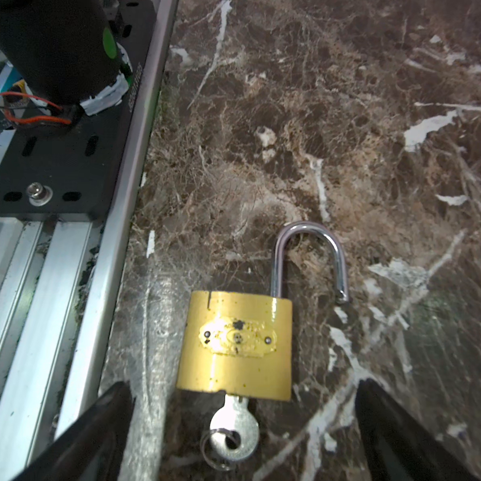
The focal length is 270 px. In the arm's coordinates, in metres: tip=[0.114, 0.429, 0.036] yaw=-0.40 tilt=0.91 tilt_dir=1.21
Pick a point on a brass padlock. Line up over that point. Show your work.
Brass padlock: at (234, 341)
Spot straight below the gripper: (240, 393)
Error right in the image ≈ -0.002 m
Error up in the image ≈ 0.018 m
Image right, in the arm's axes = (cos(yaw), sin(yaw)) = (cos(-0.40), sin(-0.40)) = (0.921, -0.389)
Image up, in the arm's axes = (-sin(yaw), cos(yaw)) = (0.389, 0.921)
Move = error right × image right + error up × image up = -0.002 × (0.921, -0.389) + 0.018 × (0.389, 0.921) = (0.005, 0.017) m
Goal = tip + move = (0.114, 0.429) + (0.005, 0.017) = (0.119, 0.446) m
Length of the move = √(0.005² + 0.017²) = 0.018 m
Lined up already (within 0.02 m)? 0.018 < 0.02, so yes
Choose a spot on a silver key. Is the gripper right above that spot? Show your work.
Silver key: at (234, 429)
Spot straight below the gripper: (240, 393)
Error right in the image ≈ -0.003 m
Error up in the image ≈ -0.013 m
Image right, in the arm's axes = (cos(yaw), sin(yaw)) = (cos(-0.40), sin(-0.40)) = (0.921, -0.389)
Image up, in the arm's axes = (-sin(yaw), cos(yaw)) = (0.389, 0.921)
Move = error right × image right + error up × image up = -0.003 × (0.921, -0.389) + (-0.013) × (0.389, 0.921) = (-0.008, -0.011) m
Goal = tip + move = (0.114, 0.429) + (-0.008, -0.011) = (0.106, 0.418) m
Length of the move = √((-0.008)² + (-0.011)²) = 0.014 m
Lined up (within 0.02 m)? 0.014 < 0.02, so yes
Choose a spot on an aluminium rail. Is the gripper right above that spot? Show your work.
Aluminium rail: at (92, 291)
Spot straight below the gripper: (240, 393)
Error right in the image ≈ -0.078 m
Error up in the image ≈ 0.044 m
Image right, in the arm's axes = (cos(yaw), sin(yaw)) = (cos(-0.40), sin(-0.40)) = (0.921, -0.389)
Image up, in the arm's axes = (-sin(yaw), cos(yaw)) = (0.389, 0.921)
Move = error right × image right + error up × image up = -0.078 × (0.921, -0.389) + 0.044 × (0.389, 0.921) = (-0.055, 0.071) m
Goal = tip + move = (0.114, 0.429) + (-0.055, 0.071) = (0.059, 0.500) m
Length of the move = √((-0.055)² + 0.071²) = 0.090 m
Lined up (within 0.02 m)? 0.090 ≥ 0.02, so no
